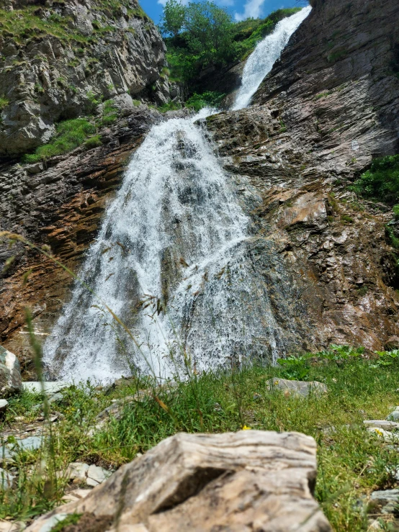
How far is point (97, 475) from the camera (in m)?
2.18
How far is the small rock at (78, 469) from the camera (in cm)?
219.1
